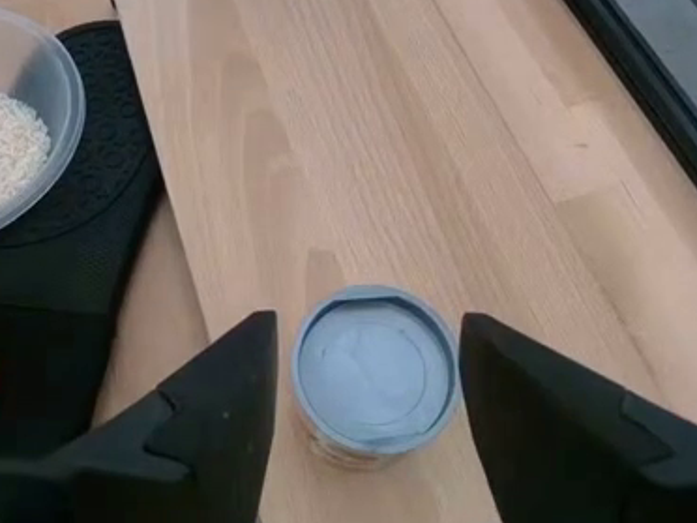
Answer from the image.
the depth at the bluish-topped can seen at 370,372? (Unit: centimeters) 22.9 centimetres
Please report the distance between the lens and the spot at pixel 503,233. (Unit: centimeters) 32.9 centimetres
What's the depth to the spot at pixel 649,70? (Unit: centimeters) 43.7 centimetres
Compute the depth of the spot at pixel 473,250 in camera coordinates. (Unit: centimeters) 32.3 centimetres
The spot at pixel 235,47 or the spot at pixel 4,313: which one is farther away from the camera? The spot at pixel 235,47
Give me the range from the camera to the spot at pixel 452,471. (Unit: centimeters) 27.3 centimetres
